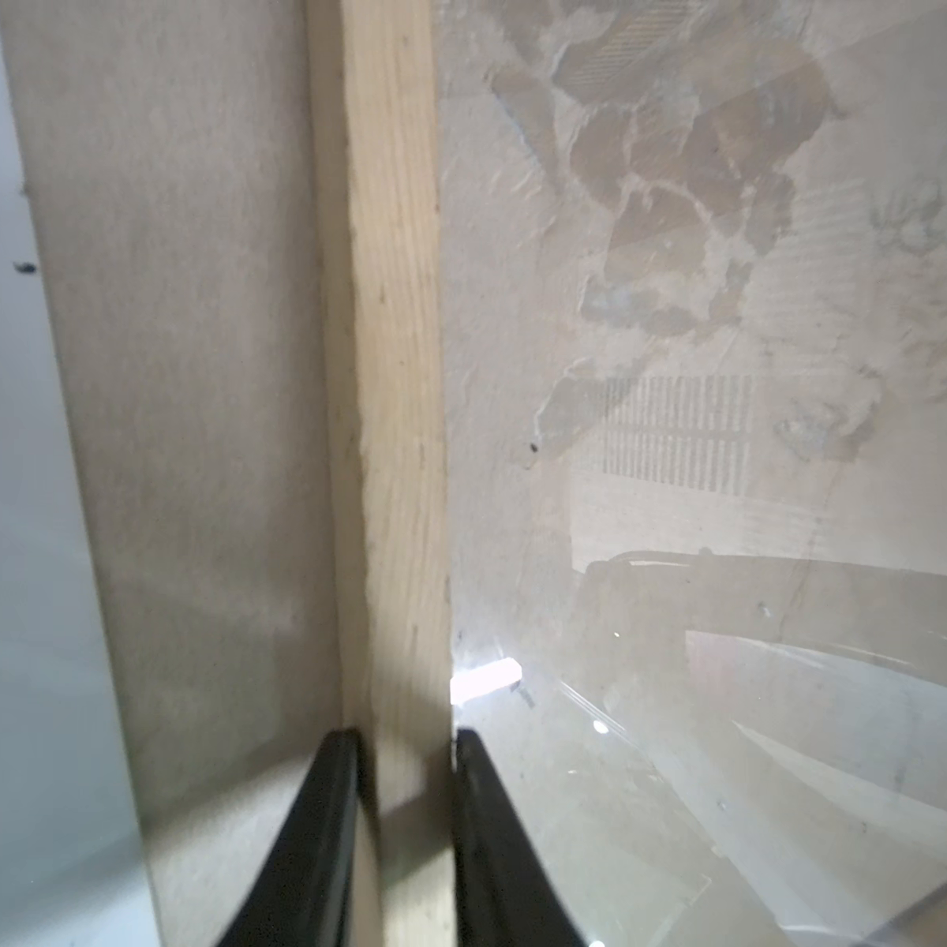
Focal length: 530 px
1. Distance of the wooden strip near (371, 37) from the gripper fingertips?
A: 0.169 m B: 0.110 m
B: 0.110 m
